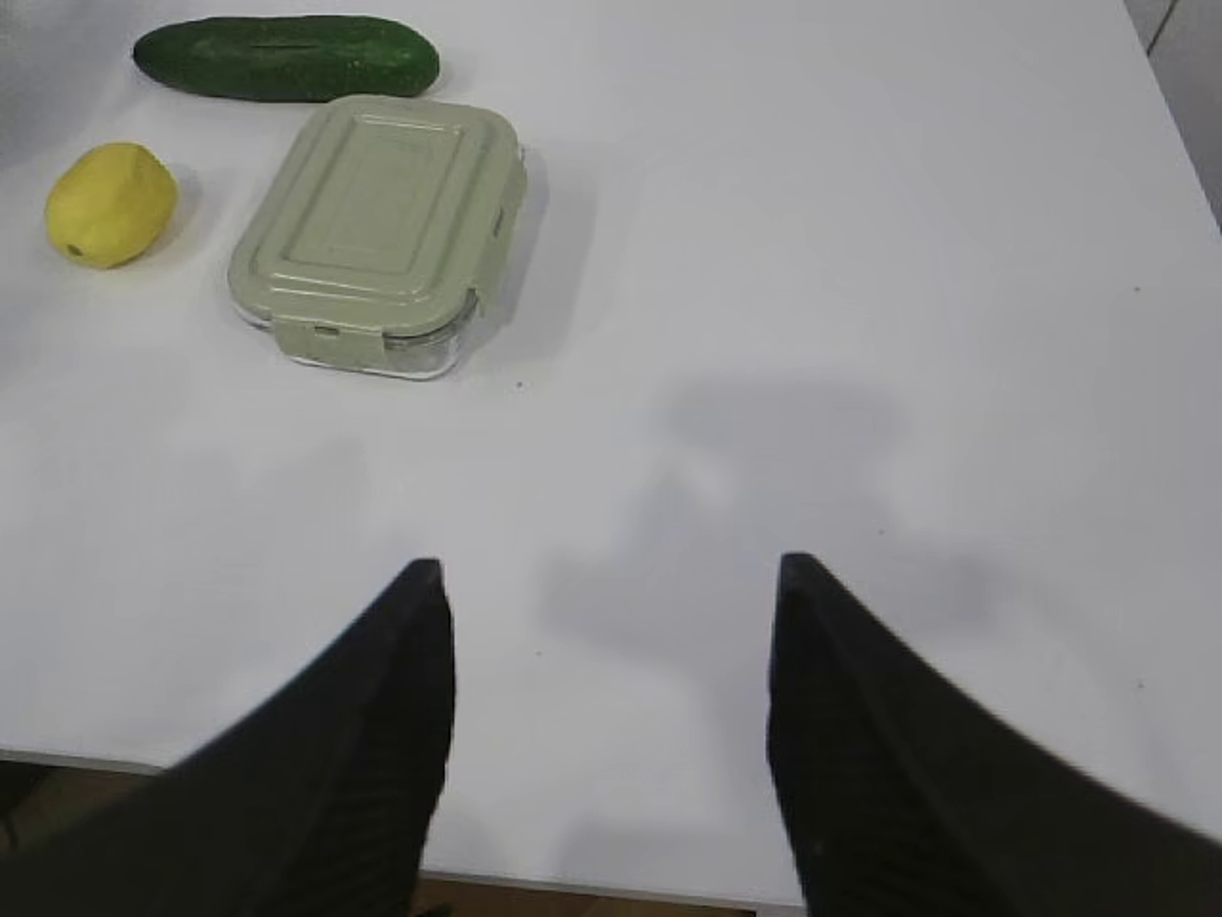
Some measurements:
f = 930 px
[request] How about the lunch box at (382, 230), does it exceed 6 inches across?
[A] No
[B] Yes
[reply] [A]
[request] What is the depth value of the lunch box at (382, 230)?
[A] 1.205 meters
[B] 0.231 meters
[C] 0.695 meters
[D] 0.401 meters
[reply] [D]
